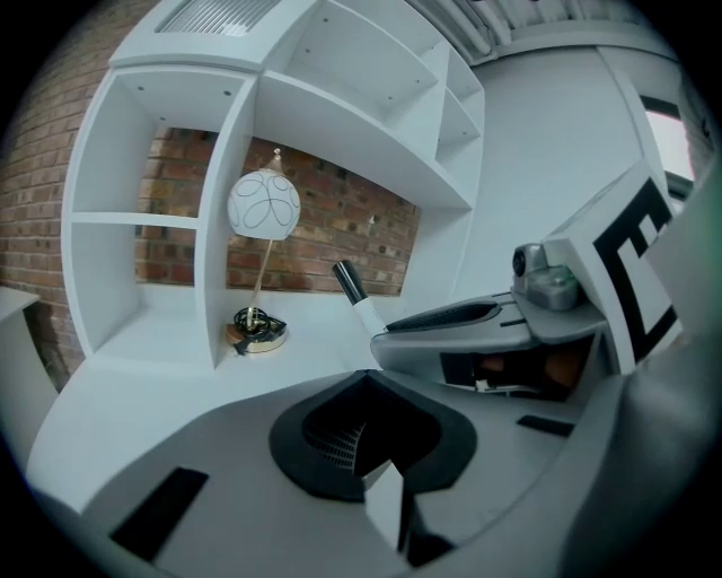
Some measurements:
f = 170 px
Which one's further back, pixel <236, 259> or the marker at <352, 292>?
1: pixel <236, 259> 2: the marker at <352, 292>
1

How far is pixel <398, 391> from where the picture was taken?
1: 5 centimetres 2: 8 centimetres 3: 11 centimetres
2

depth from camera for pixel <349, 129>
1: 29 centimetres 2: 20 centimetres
1

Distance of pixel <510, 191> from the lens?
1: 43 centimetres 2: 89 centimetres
1

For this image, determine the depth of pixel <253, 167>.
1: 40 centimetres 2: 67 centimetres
1

